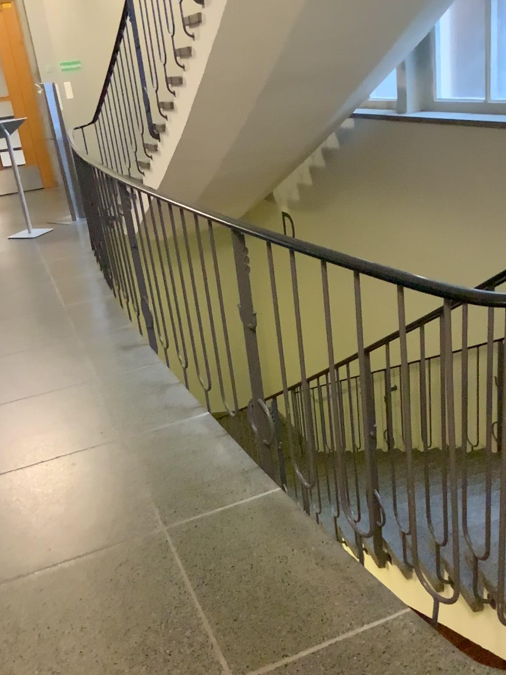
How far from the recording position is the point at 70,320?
170 inches

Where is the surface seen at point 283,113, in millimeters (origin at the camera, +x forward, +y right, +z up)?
(4912, 215, 1583)

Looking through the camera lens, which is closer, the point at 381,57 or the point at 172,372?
the point at 172,372

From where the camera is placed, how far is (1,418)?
3162mm

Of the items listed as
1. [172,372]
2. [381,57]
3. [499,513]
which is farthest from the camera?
[381,57]

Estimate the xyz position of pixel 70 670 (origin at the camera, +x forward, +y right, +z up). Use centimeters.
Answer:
(176, -46, -84)

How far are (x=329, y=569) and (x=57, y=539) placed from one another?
2.96ft

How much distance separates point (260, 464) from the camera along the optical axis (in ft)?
8.36

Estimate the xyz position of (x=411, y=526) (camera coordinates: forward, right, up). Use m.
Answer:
(1.88, 0.43, -0.51)

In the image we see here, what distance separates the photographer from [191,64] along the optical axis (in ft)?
14.2

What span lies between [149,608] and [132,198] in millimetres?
2155

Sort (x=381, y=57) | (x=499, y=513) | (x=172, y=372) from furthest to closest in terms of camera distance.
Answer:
(x=381, y=57), (x=172, y=372), (x=499, y=513)

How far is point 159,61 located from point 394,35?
1624mm

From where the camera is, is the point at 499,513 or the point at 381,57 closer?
the point at 499,513

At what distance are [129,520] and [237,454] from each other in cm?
51

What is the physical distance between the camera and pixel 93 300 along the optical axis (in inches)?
182

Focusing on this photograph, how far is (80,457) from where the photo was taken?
2750mm

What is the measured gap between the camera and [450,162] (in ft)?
16.0

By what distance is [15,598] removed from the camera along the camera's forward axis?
2031mm

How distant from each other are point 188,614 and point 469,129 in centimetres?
376

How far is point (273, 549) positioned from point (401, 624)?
0.48 m

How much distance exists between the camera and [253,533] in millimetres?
2193
